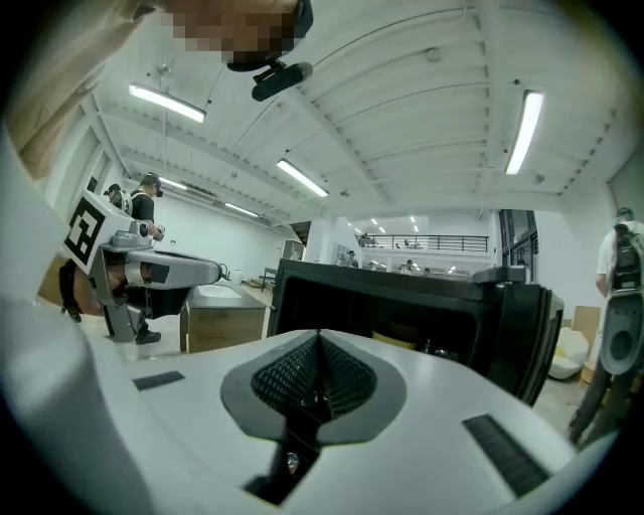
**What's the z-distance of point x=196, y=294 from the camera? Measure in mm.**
802 mm.

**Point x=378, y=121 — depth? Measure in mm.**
1447 mm.

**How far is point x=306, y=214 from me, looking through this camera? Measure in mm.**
4743 mm.

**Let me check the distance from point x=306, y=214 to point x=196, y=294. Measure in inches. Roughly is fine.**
167 in.

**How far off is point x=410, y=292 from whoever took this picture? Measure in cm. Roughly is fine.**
17 cm.

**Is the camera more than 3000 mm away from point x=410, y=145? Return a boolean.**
False

